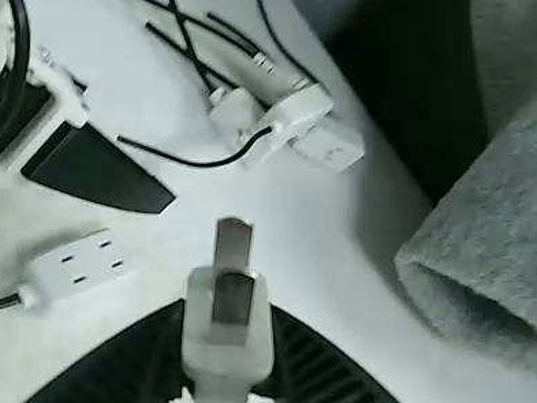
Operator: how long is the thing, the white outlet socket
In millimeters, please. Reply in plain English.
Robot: I make the white outlet socket about 57 millimetres.
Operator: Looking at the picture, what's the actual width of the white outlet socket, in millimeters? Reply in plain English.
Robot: Around 25 millimetres across.
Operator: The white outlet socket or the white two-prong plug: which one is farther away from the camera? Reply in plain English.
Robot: The more distant is the white outlet socket.
